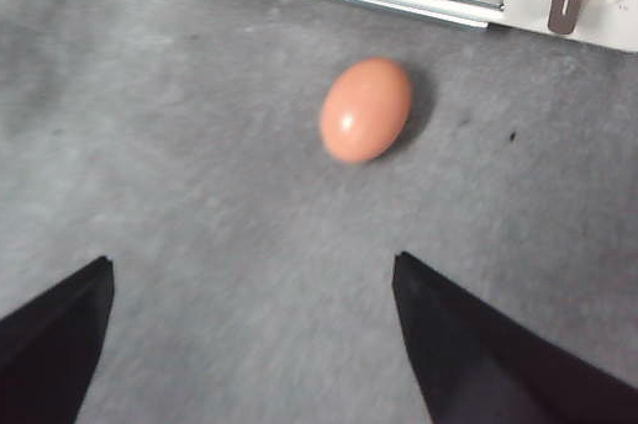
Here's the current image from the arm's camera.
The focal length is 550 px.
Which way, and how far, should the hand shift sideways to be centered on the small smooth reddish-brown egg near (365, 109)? Right: 0.057 meters.
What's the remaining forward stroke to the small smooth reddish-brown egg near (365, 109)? About 0.165 meters.
